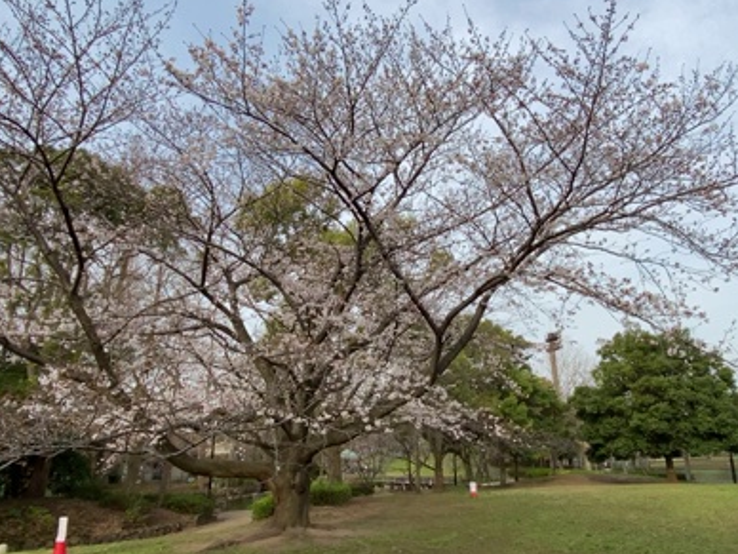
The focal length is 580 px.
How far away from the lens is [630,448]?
2081 cm

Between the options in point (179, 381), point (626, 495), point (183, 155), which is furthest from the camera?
point (626, 495)

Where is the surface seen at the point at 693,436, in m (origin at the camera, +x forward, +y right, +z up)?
(20.19, 11.70, -5.76)

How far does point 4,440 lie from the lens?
5.64 meters

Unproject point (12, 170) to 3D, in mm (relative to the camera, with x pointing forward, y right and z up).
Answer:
(6668, -3889, 1154)

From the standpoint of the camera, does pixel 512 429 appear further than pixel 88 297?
Yes

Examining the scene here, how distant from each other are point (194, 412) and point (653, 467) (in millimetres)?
31018

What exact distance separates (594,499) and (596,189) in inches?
393

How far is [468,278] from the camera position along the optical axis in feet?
22.7

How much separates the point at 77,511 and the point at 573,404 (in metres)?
17.8

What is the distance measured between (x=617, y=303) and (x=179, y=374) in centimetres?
621

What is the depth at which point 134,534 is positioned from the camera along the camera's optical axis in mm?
12959

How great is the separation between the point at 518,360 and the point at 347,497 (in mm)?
7380

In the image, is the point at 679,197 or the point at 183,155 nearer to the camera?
the point at 679,197

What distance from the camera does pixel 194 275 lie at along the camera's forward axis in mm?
8466

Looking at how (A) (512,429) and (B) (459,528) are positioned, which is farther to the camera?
(A) (512,429)

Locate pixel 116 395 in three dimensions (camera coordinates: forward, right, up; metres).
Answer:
(6.90, -2.92, -1.38)

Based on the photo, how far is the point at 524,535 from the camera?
27.0 ft

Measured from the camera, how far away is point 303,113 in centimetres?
599

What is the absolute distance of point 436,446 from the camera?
20.6 metres

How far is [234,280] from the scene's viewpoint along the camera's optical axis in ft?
28.9

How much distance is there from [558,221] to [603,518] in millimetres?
6401

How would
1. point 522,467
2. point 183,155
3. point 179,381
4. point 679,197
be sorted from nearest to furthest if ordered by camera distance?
point 679,197, point 183,155, point 179,381, point 522,467
